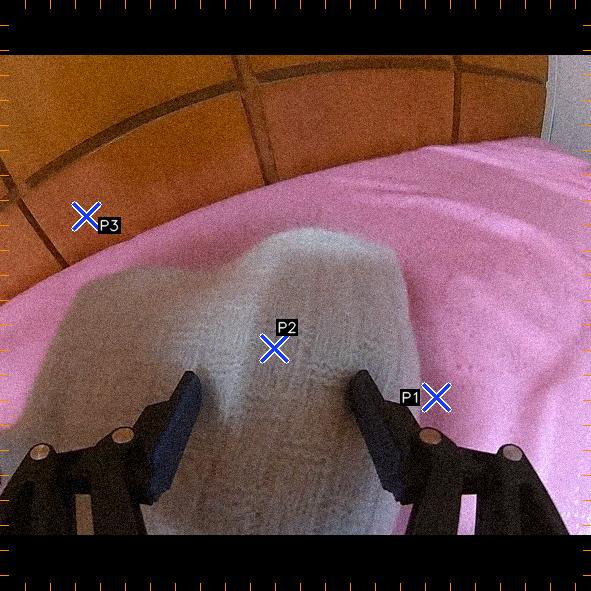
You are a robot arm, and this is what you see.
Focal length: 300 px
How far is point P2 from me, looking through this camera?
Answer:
It's roughly 5.0 inches from the lens.
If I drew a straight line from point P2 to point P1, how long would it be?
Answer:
Looks like 5.1 inches.
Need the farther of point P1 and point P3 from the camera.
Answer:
It would be point P3.
